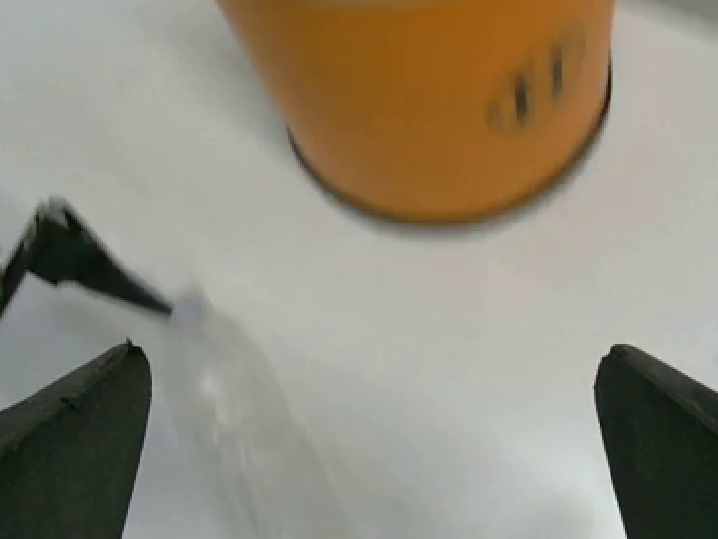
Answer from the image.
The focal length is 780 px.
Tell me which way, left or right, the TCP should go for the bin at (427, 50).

The answer is right.

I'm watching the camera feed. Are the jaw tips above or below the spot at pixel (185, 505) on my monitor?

In the shot, the jaw tips are above the spot at pixel (185, 505).

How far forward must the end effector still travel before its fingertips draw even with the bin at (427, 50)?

The bin at (427, 50): 20.2 cm.

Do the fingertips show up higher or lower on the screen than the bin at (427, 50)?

In the photo, the fingertips appear lower than the bin at (427, 50).

